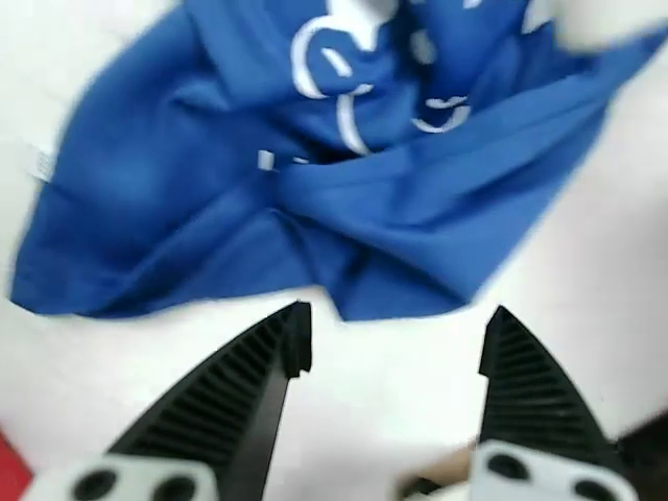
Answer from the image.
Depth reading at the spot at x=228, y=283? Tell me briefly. 0.200 meters or so.
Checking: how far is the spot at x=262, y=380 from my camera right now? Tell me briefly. 0.101 meters from the camera.
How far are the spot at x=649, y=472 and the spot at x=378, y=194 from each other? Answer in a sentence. The distance is about 0.208 meters.
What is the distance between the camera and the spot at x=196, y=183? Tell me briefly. Estimated at 0.185 meters.
